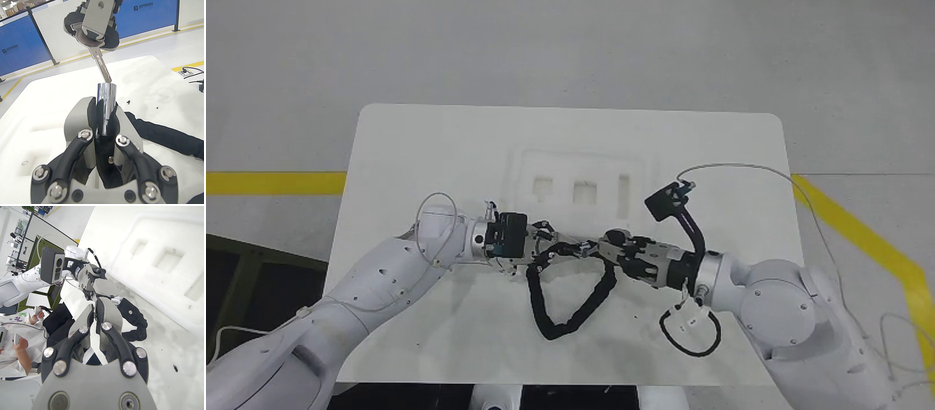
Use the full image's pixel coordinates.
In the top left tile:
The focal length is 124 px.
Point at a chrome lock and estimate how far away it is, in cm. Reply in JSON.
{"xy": [105, 99], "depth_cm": 12.2}
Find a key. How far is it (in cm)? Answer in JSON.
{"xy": [102, 65], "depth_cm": 13.1}
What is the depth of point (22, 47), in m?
2.659
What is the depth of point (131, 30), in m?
2.672
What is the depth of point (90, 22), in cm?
10.5
